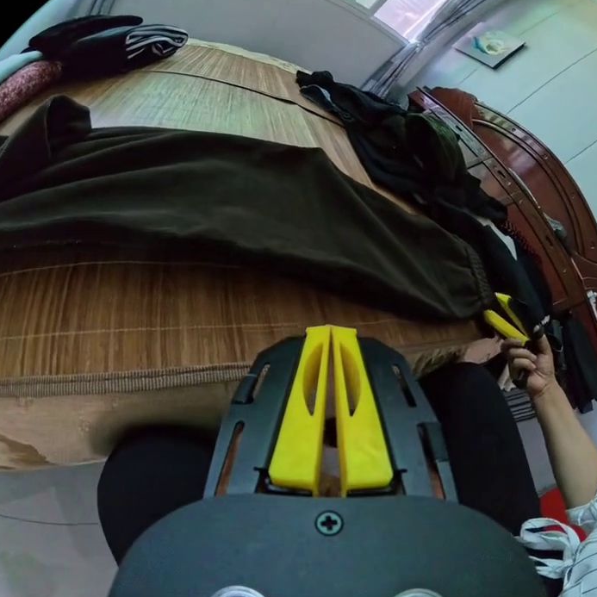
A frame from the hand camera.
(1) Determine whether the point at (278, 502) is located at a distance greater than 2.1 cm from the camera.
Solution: Yes
